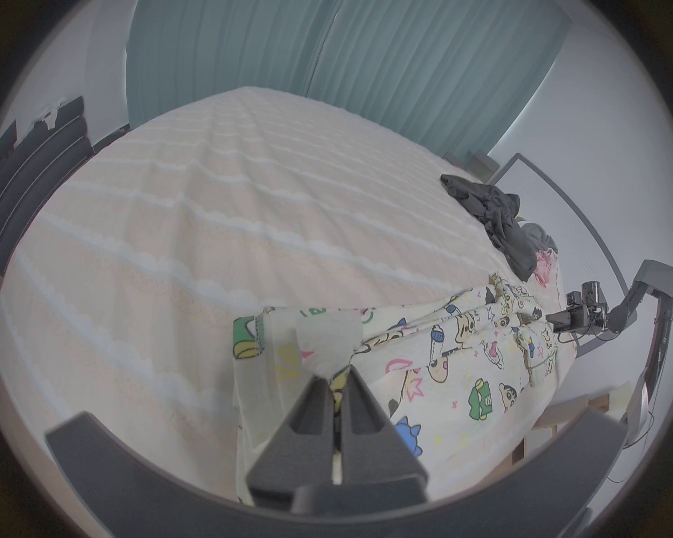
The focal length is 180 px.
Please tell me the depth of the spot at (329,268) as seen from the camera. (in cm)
18.4

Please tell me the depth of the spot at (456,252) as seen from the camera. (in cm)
31.3

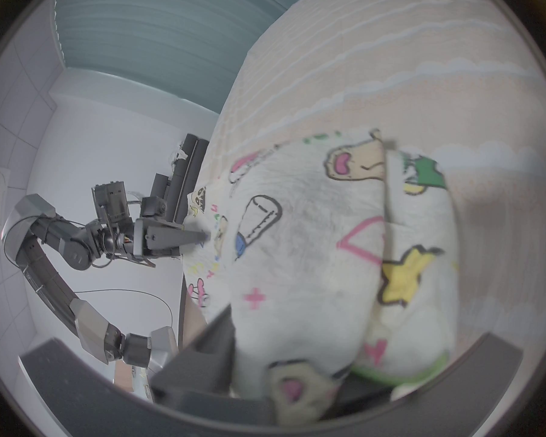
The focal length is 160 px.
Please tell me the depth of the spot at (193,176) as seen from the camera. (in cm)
184.0

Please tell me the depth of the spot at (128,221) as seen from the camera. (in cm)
20.0

